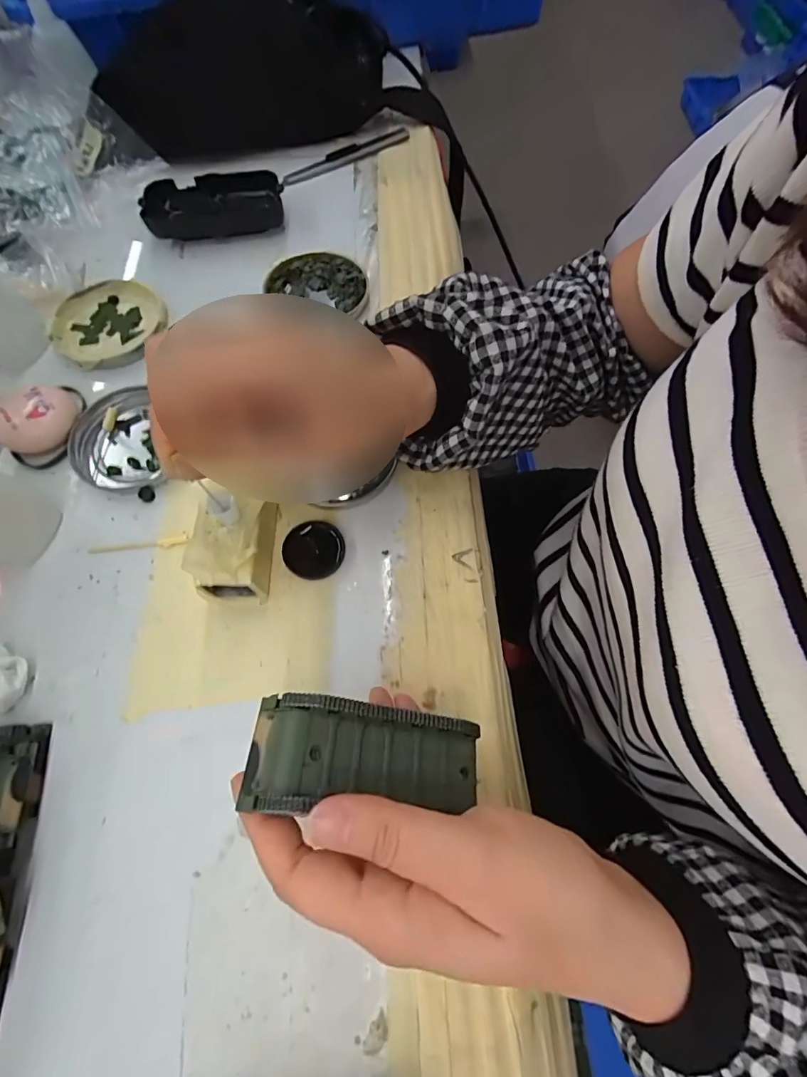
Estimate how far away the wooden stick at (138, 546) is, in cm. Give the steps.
Endpoints: (88, 553), (188, 539)
True size ≈ 6.1 cm
Apparent size = √((188 − 88)² + (553 − 539)²) = 101 px
Focal length ≈ 460 px
Distance from the camera = focal length × true size / apparent size = 460 × 6.1 / 101 = 27.8 cm
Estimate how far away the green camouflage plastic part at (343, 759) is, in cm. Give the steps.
Endpoints: (247, 754), (475, 770)
True size ≈ 9.6 cm
Apparent size = √((475 − 247)² + (770 − 754)²) = 229 px
Distance from the camera = focal length × true size / apparent size = 460 × 9.6 / 229 = 19.3 cm
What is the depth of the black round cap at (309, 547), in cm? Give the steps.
Endpoints: (281, 551), (345, 551)
True size ≈ 3.8 cm
Apparent size = 345 − 281 = 64 px
Distance from the camera = focal length × true size / apparent size = 460 × 3.8 / 64 = 27.3 cm
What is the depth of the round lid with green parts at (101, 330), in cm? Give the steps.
Endpoints: (50, 324), (168, 324)
True size ≈ 8.8 cm
Apparent size = 168 − 50 = 118 px
Distance from the camera = focal length × true size / apparent size = 460 × 8.8 / 118 = 34.3 cm
